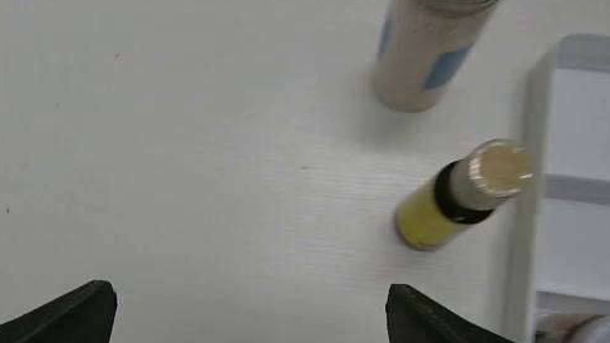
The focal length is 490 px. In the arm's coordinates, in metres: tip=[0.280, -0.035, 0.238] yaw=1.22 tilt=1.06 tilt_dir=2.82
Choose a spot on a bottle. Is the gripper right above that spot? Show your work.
Bottle: at (463, 195)
Going straight down, the gripper lands at: (273, 313)
Gap right in the picture ≈ 0.097 m
Gap up in the picture ≈ 0.052 m
Picture right, in the arm's axes = (cos(yaw), sin(yaw)) = (cos(1.22), sin(1.22)) = (0.344, 0.939)
Picture up, in the arm's axes = (-sin(yaw), cos(yaw)) = (-0.939, 0.344)
Move = gap right × picture right + gap up × picture up = 0.097 × (0.344, 0.939) + 0.052 × (-0.939, 0.344) = (-0.015, 0.109) m
Goal = tip + move = (0.280, -0.035) + (-0.015, 0.109) = (0.265, 0.074) m
Distance to move = √((-0.015)² + 0.109²) = 0.110 m
Lined up (within 0.02 m)? 0.110 ≥ 0.02, so no
